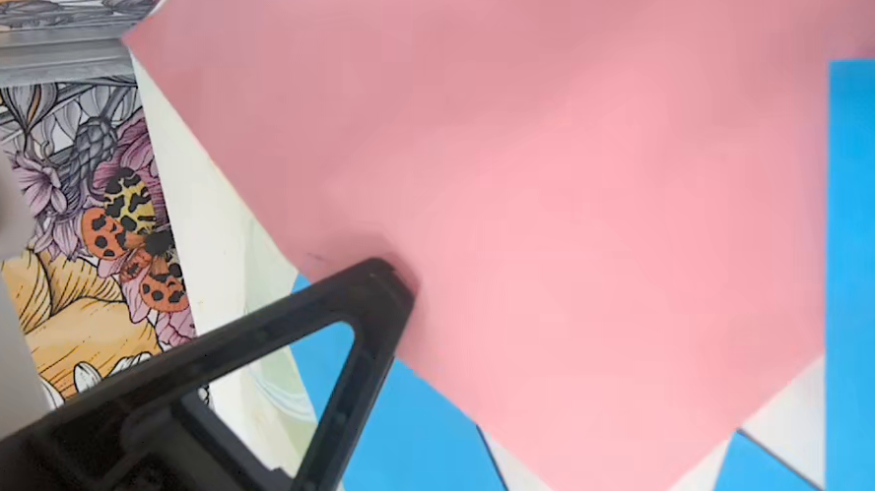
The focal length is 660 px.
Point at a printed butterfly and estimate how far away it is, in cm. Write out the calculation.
Pixel: (123, 235)
Edge pixels: (105, 194), (165, 312)
Size in the image = √((165 − 105)² + (312 − 194)²) = 132 px
True size ≈ 13.1 cm
Distance from the camera = focal length × true size ÷ size in the image = 660 × 13.1 ÷ 132 = 65.5 cm
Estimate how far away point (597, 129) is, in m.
0.181
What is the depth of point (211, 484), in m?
0.165
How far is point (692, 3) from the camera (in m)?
0.156
